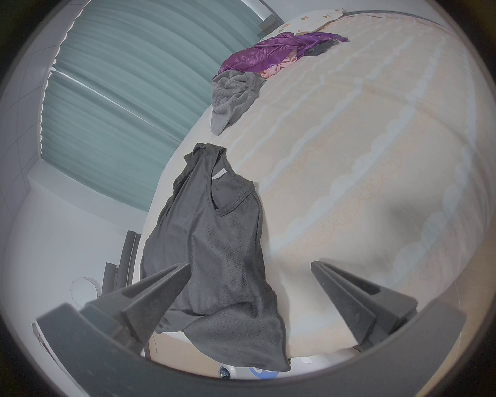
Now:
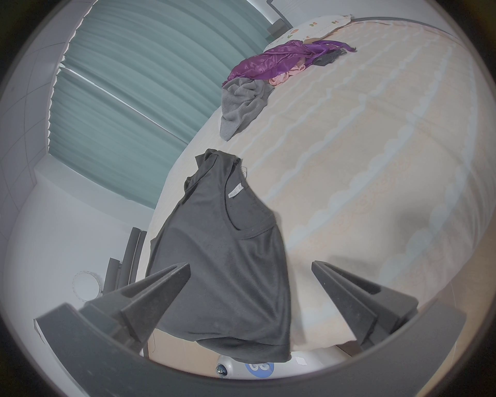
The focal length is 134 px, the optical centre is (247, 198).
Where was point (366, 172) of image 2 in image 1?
[369, 154]
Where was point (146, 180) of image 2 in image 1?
[139, 181]
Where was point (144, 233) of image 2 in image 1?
[139, 235]
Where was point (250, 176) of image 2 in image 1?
[242, 168]
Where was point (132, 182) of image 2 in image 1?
[126, 184]
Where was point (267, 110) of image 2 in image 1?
[259, 101]
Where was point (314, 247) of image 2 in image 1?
[316, 240]
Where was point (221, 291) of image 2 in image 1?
[213, 294]
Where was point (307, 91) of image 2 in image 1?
[300, 80]
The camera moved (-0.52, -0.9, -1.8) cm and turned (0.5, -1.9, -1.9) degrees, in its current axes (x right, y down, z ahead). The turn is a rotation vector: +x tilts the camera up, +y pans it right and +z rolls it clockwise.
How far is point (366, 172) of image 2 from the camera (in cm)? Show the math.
Same point in image 1: (369, 154)
Lens distortion: too large to triangulate
Estimated depth ~ 10.6 cm
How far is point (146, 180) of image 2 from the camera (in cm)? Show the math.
Same point in image 1: (139, 181)
Lens distortion: too large to triangulate
Estimated depth ~ 185.2 cm
